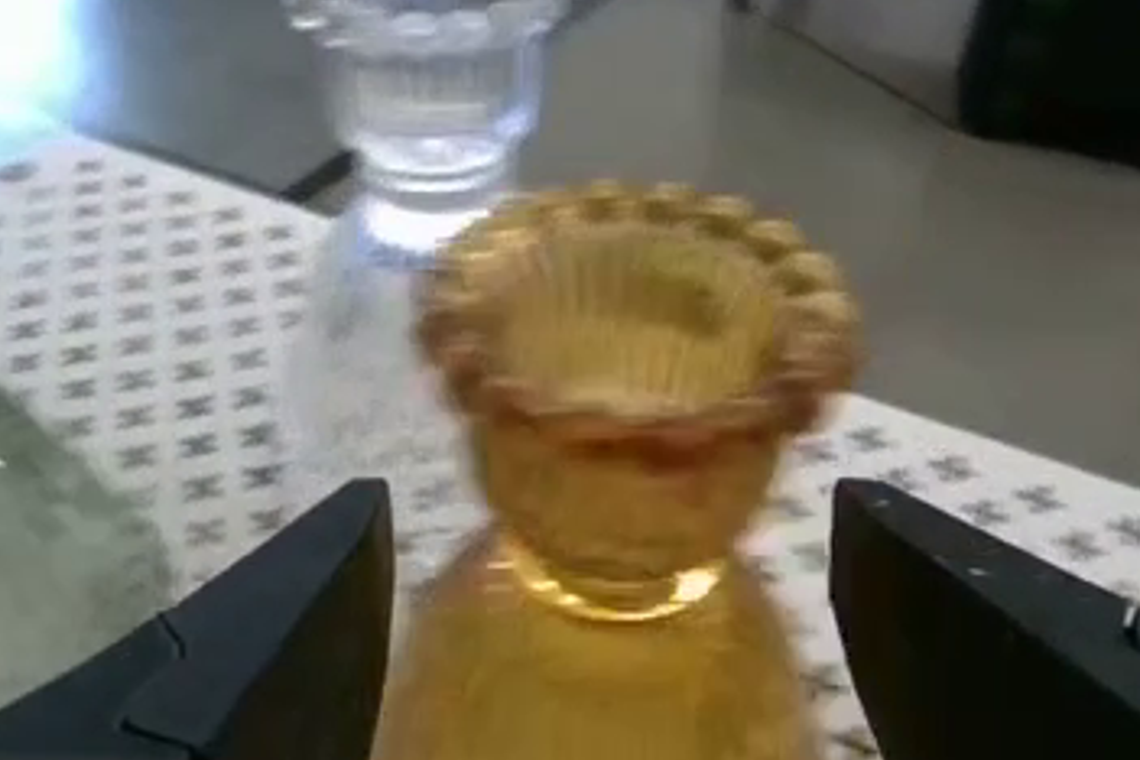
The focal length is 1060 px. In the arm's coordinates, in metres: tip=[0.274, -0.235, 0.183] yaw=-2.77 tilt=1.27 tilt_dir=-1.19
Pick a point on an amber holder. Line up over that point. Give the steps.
Amber holder: at (612, 557)
Where the gripper would land: (635, 532)
Offset right in the picture ≈ -0.004 m
Offset up in the picture ≈ -0.012 m
Picture right, in the arm's axes = (cos(yaw), sin(yaw)) = (cos(-2.77), sin(-2.77)) = (-0.932, -0.363)
Picture up, in the arm's axes = (-sin(yaw), cos(yaw)) = (0.363, -0.932)
Move = offset right × picture right + offset up × picture up = -0.004 × (-0.932, -0.363) + (-0.012) × (0.363, -0.932) = (-0.001, 0.013) m
Goal = tip + move = (0.274, -0.235) + (-0.001, 0.013) = (0.273, -0.222) m
Distance to move = √((-0.001)² + 0.013²) = 0.013 m
Lined up to begin with (within 0.02 m)? 0.013 < 0.02, so yes
